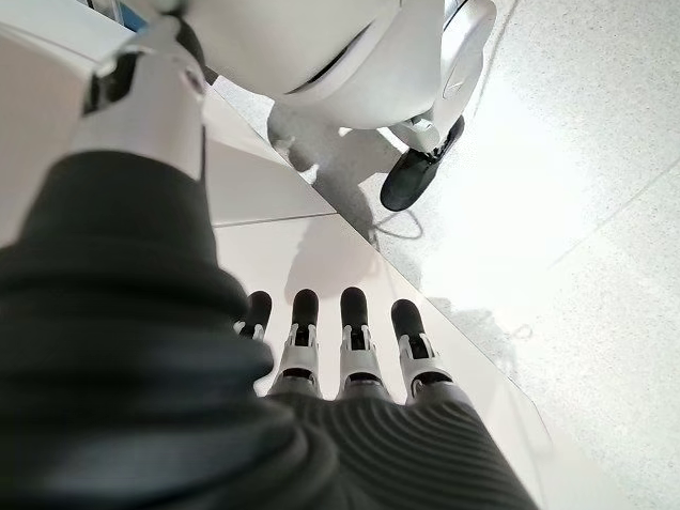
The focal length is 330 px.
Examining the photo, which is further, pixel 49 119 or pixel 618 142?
pixel 618 142

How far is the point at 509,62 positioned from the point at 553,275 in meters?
0.340

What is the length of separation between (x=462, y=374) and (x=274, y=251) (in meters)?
0.271

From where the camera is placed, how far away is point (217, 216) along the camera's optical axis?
0.263m

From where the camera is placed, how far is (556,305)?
57.2 centimetres

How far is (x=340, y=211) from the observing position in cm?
63.7

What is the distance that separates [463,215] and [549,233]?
12.5 cm

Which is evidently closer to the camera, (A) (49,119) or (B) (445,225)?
(A) (49,119)

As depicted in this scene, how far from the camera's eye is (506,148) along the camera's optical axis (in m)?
0.561

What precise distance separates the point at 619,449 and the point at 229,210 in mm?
662

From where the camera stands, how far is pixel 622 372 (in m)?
0.557

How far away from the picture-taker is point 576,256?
0.560 m

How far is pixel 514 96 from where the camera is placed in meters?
0.549

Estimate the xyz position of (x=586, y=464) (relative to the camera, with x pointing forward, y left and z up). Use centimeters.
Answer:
(52.2, -33.7, -28.7)

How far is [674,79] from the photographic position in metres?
0.503

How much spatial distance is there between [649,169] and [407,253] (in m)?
0.356

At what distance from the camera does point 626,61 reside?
512mm

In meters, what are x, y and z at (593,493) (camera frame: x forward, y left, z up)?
(0.450, -0.299, -0.281)

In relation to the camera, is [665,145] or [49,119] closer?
[49,119]

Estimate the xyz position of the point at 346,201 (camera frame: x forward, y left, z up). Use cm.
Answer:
(63.0, -1.2, 10.1)

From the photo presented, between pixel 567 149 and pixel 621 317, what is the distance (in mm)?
263
